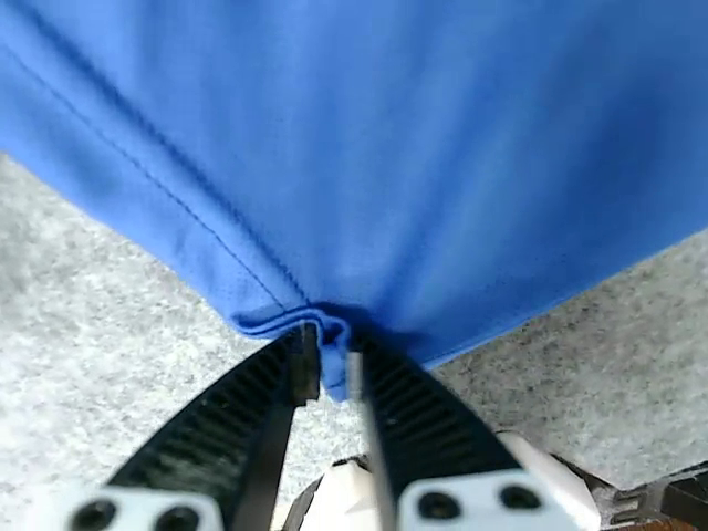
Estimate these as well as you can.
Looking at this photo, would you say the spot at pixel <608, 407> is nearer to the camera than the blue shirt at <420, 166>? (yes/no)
No.
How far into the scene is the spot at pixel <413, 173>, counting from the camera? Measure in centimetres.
12 centimetres.
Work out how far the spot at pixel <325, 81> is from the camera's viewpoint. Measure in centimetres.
10 centimetres.
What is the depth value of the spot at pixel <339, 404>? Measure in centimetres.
15 centimetres.
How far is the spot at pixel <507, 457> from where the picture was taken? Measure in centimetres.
9 centimetres.
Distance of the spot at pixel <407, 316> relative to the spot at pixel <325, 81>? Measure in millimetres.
64 millimetres.
